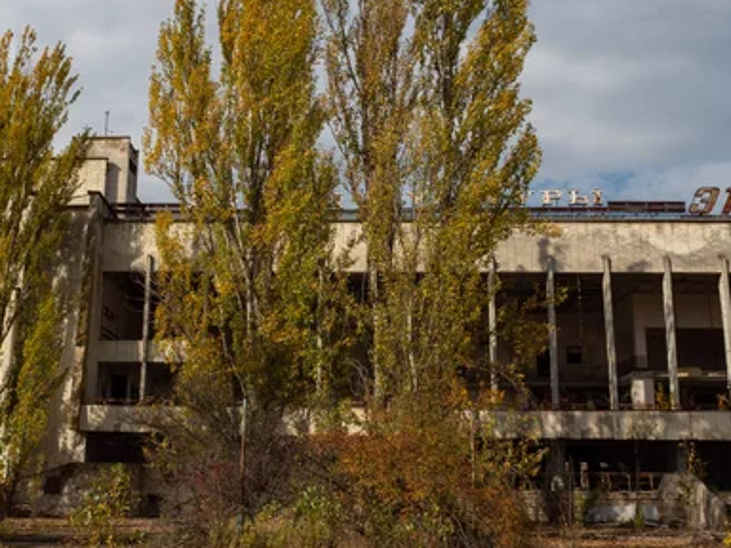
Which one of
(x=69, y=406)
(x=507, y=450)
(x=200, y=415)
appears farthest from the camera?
(x=69, y=406)

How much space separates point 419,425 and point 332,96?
1015cm

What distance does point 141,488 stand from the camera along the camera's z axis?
3088 centimetres

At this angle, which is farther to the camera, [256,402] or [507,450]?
[256,402]

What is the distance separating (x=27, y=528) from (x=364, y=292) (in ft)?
38.6

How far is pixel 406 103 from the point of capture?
21979mm

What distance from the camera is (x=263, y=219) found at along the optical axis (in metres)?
21.5

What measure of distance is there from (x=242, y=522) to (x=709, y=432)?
19.1 meters

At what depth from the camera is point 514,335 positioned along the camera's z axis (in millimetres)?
23717

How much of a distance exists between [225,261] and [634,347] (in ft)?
72.0

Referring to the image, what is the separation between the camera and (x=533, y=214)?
34.1m

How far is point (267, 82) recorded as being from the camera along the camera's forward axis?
21334 millimetres

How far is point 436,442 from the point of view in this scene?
1467 centimetres

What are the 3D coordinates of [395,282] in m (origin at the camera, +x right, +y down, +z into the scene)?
(0.62, 0.18, 19.40)

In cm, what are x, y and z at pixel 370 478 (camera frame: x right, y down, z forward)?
(6, 332, 1494)

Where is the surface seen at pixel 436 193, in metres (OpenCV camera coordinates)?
(1.61, -1.84, 20.70)

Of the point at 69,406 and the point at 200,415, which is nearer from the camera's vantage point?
the point at 200,415

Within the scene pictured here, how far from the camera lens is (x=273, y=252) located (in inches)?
848

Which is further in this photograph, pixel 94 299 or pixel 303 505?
pixel 94 299

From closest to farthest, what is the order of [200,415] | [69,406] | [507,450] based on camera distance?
[507,450] < [200,415] < [69,406]

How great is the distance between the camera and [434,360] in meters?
17.7

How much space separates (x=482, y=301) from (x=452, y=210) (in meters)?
2.25

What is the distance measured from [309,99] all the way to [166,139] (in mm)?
3625
